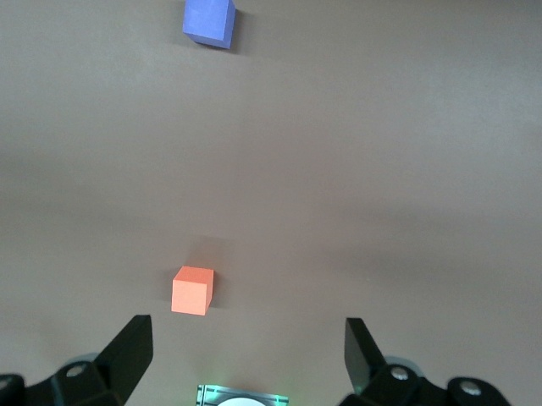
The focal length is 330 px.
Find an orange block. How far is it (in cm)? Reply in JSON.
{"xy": [192, 282], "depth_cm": 57.0}
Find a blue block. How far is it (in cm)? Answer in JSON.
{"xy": [207, 24], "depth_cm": 46.1}
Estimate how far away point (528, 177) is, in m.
0.57
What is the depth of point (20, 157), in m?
0.58
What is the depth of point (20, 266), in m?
0.63
